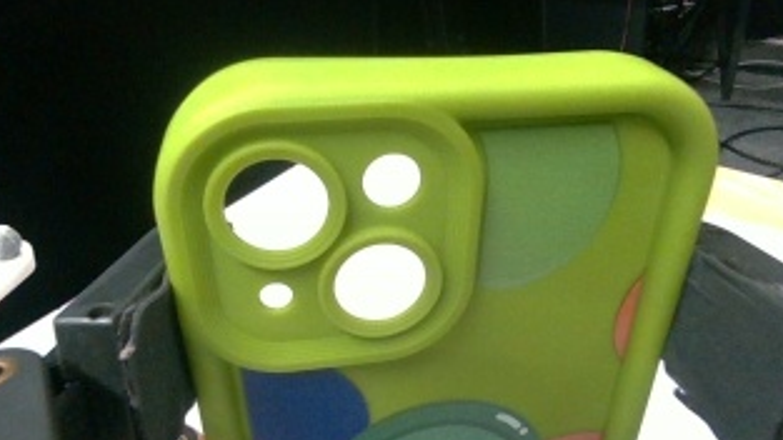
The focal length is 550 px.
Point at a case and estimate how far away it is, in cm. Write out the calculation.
Pixel: (546, 291)
Endpoints: (171, 283), (681, 283)
Apparent size = 681 - 171 = 510 px
Real size: about 7.3 cm
Depth = focal length * real size / apparent size = 550 * 7.3 / 510 = 7.9 cm
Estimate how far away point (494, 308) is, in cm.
7.9
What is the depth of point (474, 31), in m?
1.559
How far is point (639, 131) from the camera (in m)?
0.070
